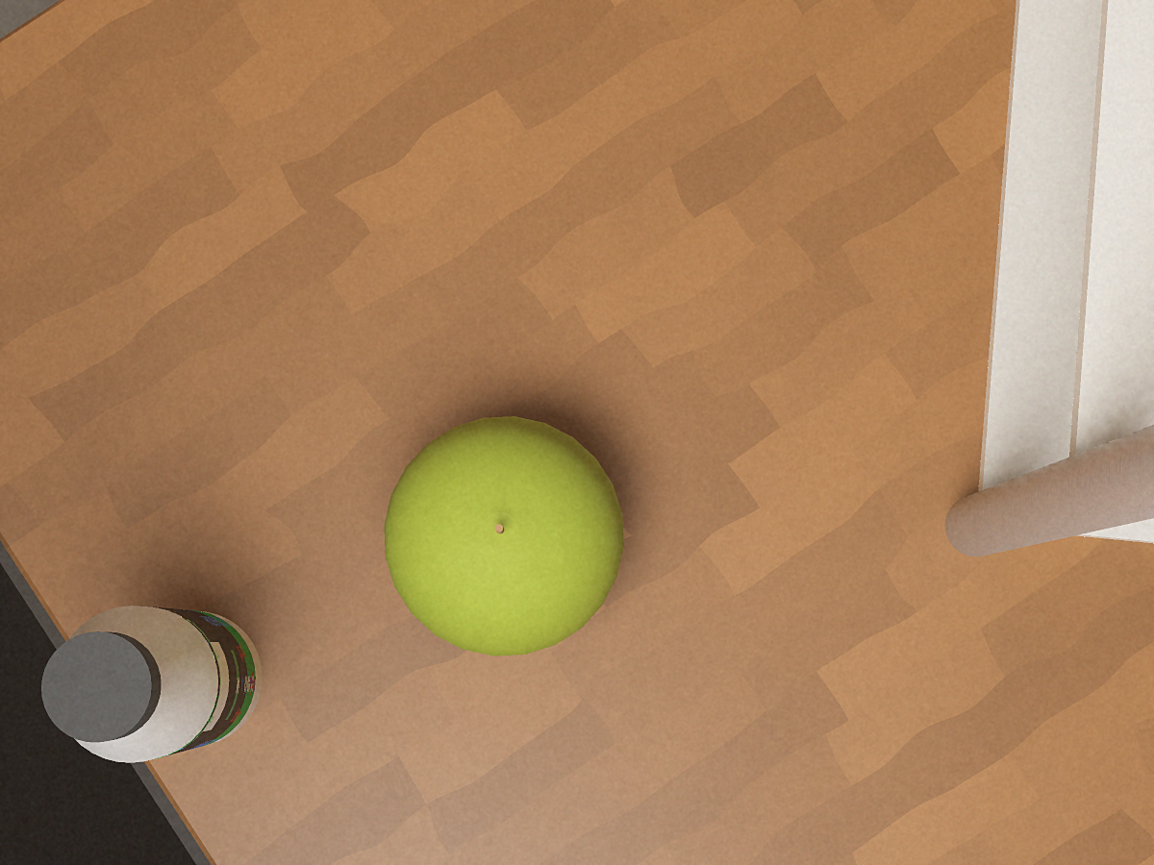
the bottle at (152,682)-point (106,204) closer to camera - The bottle at (152,682)
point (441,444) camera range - 652 millimeters
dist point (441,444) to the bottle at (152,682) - 136 millimeters
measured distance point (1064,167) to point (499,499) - 236 millimeters
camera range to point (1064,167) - 708 millimeters
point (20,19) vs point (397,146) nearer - Point (397,146)
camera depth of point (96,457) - 706 millimeters
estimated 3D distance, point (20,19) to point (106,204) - 768 millimeters
